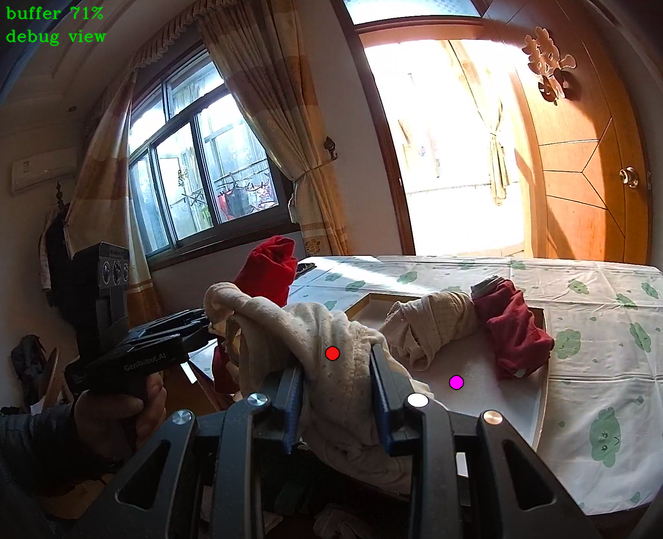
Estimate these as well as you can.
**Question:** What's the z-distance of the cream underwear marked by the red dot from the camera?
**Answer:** 103 millimetres

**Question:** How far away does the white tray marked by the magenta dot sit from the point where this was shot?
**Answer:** 248 millimetres

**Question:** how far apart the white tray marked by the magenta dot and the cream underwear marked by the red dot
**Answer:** 216 millimetres

